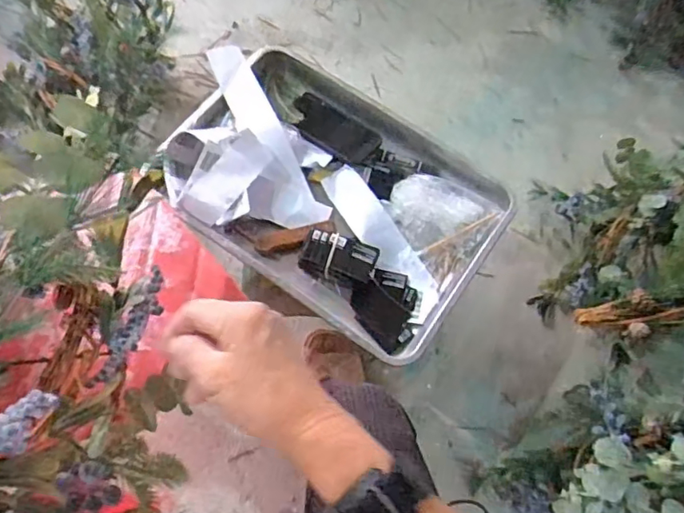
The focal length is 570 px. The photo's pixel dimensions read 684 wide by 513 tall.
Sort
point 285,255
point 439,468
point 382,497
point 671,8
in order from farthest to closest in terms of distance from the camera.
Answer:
1. point 671,8
2. point 439,468
3. point 285,255
4. point 382,497

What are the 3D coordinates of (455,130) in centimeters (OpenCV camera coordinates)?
(24.6, -27.4, 124.9)

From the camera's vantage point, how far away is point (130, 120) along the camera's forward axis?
1.11 meters

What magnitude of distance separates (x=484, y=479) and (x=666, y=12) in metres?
1.10

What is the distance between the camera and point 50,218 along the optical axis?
36.1 cm

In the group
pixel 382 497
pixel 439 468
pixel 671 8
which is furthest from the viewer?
pixel 671 8

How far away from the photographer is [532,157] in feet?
3.96

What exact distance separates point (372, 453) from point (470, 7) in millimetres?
1348

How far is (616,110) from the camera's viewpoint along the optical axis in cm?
137.9

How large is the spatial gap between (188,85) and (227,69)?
31.1 centimetres

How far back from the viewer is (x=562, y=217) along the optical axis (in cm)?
112.3

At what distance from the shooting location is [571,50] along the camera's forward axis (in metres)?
1.36

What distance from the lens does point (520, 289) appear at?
1.12m

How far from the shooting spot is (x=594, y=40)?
1356mm

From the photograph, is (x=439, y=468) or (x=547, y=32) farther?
(x=547, y=32)

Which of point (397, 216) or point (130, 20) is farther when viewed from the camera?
point (130, 20)

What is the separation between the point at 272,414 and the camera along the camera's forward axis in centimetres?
30.2

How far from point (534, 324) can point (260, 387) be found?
87.1cm

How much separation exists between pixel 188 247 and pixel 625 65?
47.94 inches

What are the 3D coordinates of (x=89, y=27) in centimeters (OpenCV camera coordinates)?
(-44.6, -40.5, 100.2)

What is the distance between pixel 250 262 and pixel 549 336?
1.901ft

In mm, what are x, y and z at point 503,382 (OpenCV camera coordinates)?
(299, 233, 1061)

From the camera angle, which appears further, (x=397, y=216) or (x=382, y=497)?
(x=397, y=216)
